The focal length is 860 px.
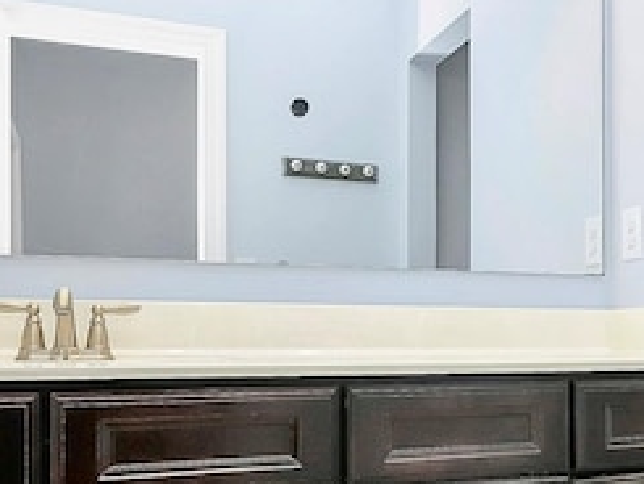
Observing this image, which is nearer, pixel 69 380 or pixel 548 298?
pixel 69 380

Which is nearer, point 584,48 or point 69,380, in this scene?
point 69,380

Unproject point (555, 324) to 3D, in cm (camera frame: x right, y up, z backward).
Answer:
(57, -20, -204)

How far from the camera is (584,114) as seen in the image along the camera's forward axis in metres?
2.12

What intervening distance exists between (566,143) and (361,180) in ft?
1.75

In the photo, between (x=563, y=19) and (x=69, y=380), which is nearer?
(x=69, y=380)

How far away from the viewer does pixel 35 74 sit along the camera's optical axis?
185cm

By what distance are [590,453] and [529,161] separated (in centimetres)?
91

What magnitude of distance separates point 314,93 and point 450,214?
41 centimetres

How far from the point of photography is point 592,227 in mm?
2084

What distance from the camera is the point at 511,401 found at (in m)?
1.35

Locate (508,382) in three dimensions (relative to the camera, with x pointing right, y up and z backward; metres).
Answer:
(0.30, -0.23, -1.36)

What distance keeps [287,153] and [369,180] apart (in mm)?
190

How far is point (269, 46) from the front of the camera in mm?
1993

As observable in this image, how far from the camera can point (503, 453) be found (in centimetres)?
134

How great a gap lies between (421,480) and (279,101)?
39.1 inches

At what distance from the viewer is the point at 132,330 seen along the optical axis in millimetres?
1761

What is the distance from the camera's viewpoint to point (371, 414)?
1.29 m

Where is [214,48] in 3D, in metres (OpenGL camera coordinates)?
(-0.21, 0.40, -1.95)

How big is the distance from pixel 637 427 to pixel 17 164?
1.28m

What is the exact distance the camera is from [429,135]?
2049 mm
